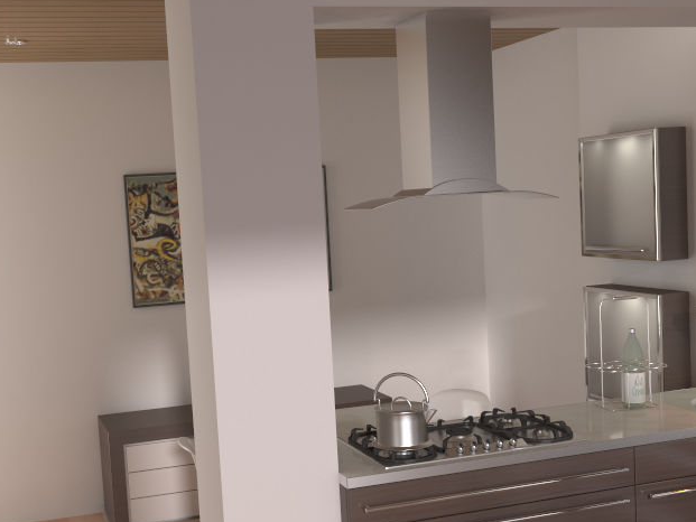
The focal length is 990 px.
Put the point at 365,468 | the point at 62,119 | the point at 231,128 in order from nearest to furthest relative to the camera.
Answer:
the point at 231,128 < the point at 365,468 < the point at 62,119

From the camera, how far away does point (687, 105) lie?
15.0ft

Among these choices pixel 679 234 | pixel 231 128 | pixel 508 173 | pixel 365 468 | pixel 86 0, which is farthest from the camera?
pixel 508 173

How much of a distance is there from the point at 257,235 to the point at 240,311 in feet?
0.82

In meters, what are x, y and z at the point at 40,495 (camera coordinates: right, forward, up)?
(-1.83, 5.79, -1.40)

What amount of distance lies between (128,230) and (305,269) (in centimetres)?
292

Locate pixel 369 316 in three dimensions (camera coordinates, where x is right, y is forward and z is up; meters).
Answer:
(0.14, 6.49, -0.36)

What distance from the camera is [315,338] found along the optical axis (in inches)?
128

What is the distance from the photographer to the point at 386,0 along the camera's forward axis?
3288 millimetres

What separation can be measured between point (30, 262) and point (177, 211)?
3.02ft

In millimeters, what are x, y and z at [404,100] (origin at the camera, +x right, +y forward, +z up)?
(200, 3627, 579)

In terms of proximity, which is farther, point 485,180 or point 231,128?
point 485,180

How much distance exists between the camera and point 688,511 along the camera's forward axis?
12.2 ft

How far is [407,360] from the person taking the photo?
660 centimetres

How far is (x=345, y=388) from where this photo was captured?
6.35 meters

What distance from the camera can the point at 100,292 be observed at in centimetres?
587

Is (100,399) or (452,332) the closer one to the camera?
(100,399)

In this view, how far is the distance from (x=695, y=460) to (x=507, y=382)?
114 inches

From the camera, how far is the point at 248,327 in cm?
317

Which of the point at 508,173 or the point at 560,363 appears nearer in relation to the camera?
the point at 560,363

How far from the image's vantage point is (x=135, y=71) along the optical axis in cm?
589

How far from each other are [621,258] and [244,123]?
2388mm

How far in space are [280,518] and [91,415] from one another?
9.72 feet
